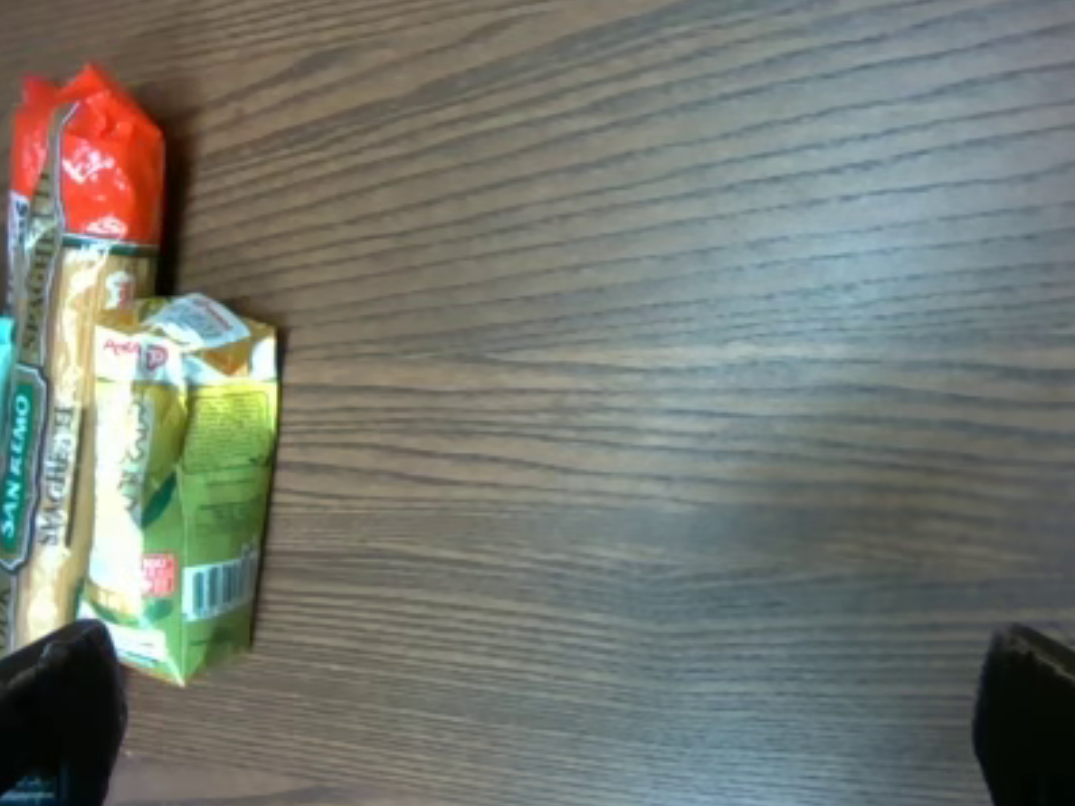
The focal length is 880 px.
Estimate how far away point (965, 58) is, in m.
0.264
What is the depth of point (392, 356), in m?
0.327
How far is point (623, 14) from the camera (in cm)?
29.9
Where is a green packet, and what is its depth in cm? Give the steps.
Position in the image: (183, 354)
Edge pixels: (169, 679), (190, 297)
Span in the image = √((190 − 169)² + (679 − 297)²) = 383 px
Actual span ≈ 13.6 cm
Depth = focal length × actual span ÷ span in the image = 880 × 13.6 ÷ 383 = 31.2 cm
